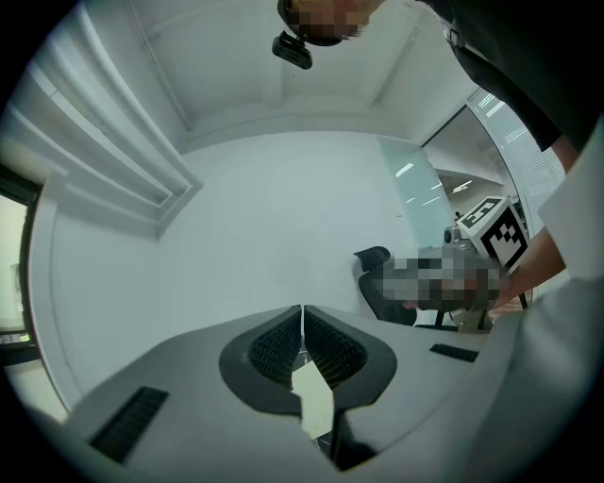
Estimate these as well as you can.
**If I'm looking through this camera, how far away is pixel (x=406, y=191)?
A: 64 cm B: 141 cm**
B

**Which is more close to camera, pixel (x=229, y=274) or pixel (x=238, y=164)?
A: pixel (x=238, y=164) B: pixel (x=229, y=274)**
B

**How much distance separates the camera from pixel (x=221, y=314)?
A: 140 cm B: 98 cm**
B

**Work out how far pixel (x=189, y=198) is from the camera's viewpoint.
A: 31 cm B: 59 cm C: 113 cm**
C

